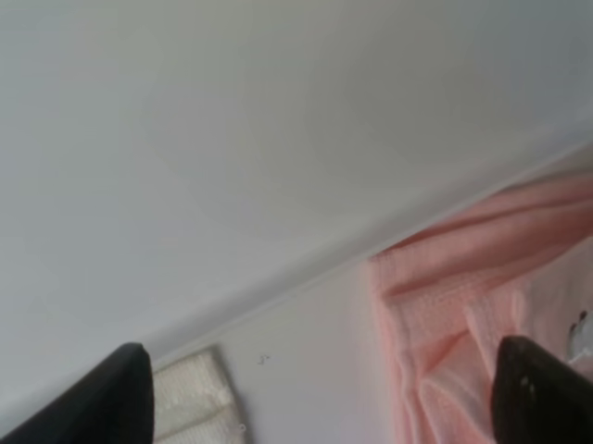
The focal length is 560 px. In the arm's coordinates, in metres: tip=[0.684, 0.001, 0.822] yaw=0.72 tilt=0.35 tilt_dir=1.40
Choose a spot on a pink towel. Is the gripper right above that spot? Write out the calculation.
Pink towel: pixel (498, 270)
Spot straight below the gripper: (244, 264)
Offset right in the picture ≈ 0.101 m
Offset up in the picture ≈ -0.008 m
Picture right, in the arm's axes = (cos(yaw), sin(yaw)) = (cos(0.72), sin(0.72)) = (0.752, 0.659)
Picture up, in the arm's axes = (-sin(yaw), cos(yaw)) = (-0.659, 0.752)
Move = offset right × picture right + offset up × picture up = 0.101 × (0.752, 0.659) + (-0.008) × (-0.659, 0.752) = (0.081, 0.061) m
New position = tip + move = (0.684, 0.001) + (0.081, 0.061) = (0.765, 0.062) m
Length of the move = √(0.081² + 0.061²) = 0.101 m
Lined up (within 0.02 m)? 0.101 ≥ 0.02, so no
